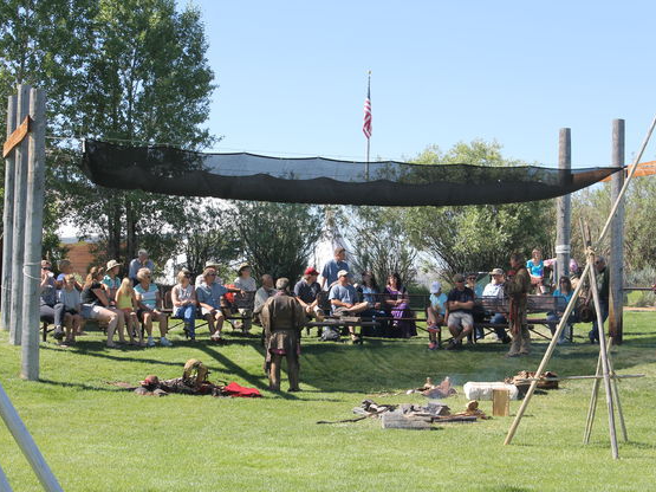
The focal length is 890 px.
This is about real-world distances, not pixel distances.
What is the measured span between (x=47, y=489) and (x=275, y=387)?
8.34 m

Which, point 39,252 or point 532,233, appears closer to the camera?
point 39,252

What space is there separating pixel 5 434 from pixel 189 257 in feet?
76.9

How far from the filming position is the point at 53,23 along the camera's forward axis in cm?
2966

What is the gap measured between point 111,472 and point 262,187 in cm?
623

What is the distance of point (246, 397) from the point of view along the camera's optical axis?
35.2 feet

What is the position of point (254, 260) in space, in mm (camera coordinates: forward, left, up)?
(29205, 2387, -481)

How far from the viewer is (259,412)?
972 centimetres

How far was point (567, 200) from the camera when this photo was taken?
1597 centimetres

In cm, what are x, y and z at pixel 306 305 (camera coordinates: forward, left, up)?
(1419, 34, -95)

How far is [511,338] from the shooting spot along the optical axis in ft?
49.6

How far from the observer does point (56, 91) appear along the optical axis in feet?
97.5

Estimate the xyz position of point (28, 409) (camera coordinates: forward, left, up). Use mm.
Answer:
(9309, 3091, -1693)

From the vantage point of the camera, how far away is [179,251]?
31.4m

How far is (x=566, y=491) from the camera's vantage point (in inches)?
229

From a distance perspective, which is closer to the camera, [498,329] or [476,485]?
[476,485]

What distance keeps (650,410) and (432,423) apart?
3.00 metres

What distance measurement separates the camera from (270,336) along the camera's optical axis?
1166cm

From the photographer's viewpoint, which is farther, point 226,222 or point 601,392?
point 226,222

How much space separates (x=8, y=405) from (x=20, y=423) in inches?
3.1

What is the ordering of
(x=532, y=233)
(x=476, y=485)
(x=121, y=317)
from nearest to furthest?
(x=476, y=485), (x=121, y=317), (x=532, y=233)

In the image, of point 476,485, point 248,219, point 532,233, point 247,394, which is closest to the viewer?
point 476,485

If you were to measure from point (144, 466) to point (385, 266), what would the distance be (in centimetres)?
2448
